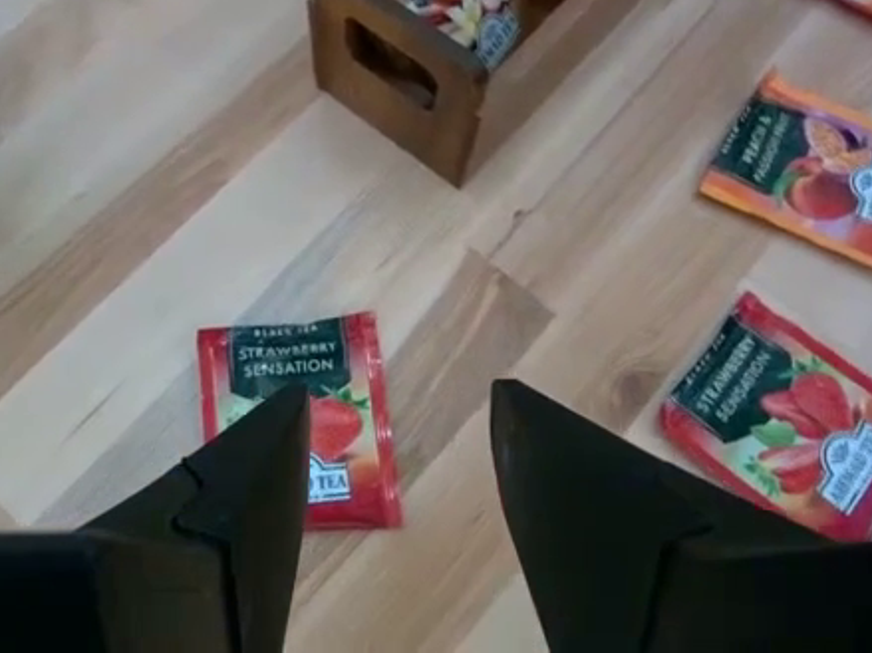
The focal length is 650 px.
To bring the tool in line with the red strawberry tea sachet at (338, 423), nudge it left.
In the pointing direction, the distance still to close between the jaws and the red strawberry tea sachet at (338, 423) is 3.9 in.
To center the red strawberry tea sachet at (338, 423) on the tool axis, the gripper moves 0.5 in left and 2.4 in down.
